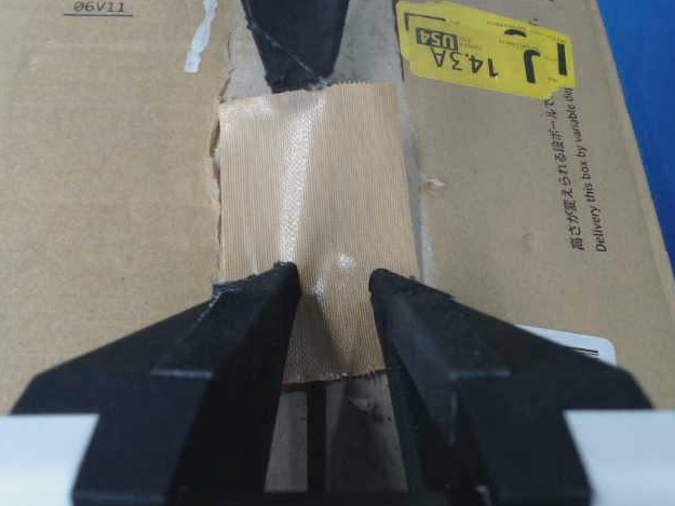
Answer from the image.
The camera is separated from the point at (325, 371) by 0.165 m.
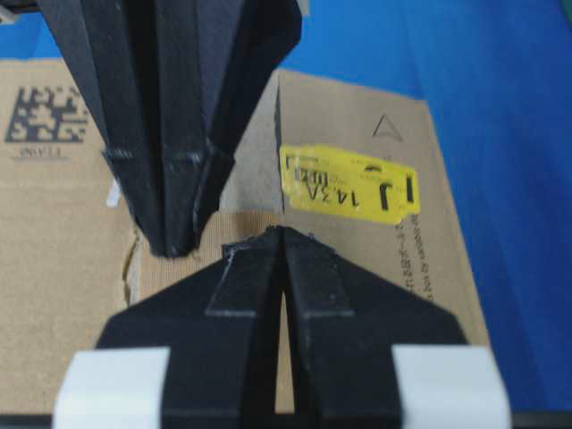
The camera is separated from the point at (199, 335) by 0.091 m.
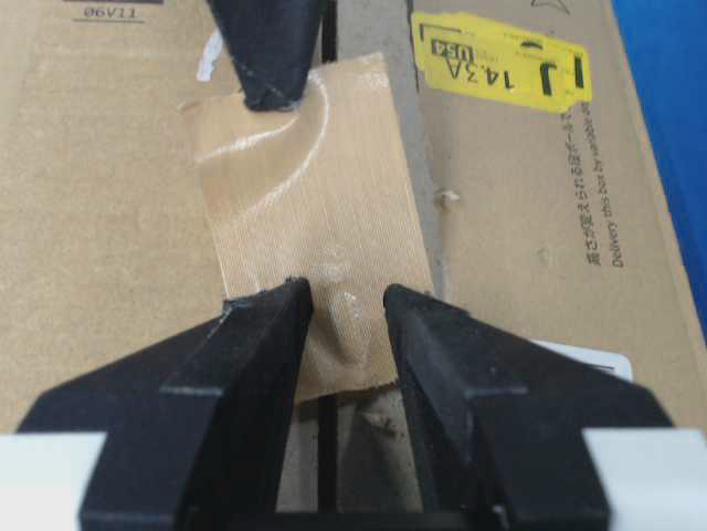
The camera is separated from the point at (614, 21) by 0.250 m.
